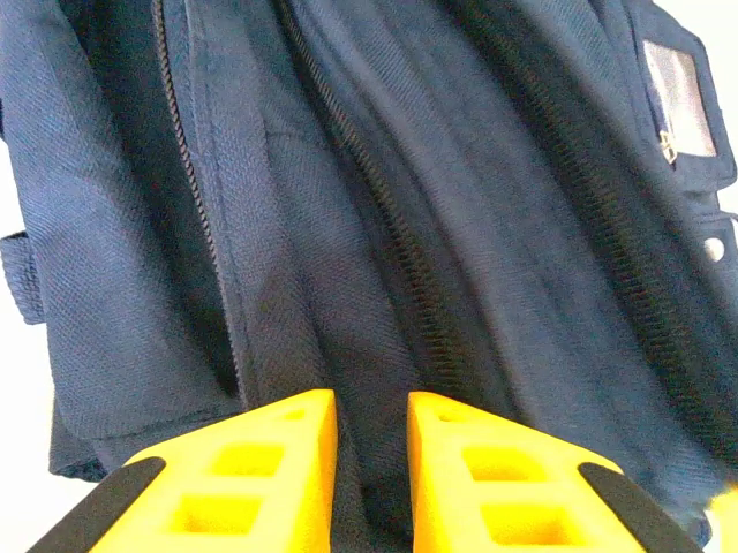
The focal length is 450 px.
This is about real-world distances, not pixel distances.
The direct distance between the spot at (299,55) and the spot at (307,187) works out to 3.4 cm.
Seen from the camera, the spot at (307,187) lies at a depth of 10.5 cm.
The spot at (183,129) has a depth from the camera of 9.3 cm.
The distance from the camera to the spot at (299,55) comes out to 11.0 cm.
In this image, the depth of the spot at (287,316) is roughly 9.4 cm.
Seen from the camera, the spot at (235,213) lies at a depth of 9.2 cm.
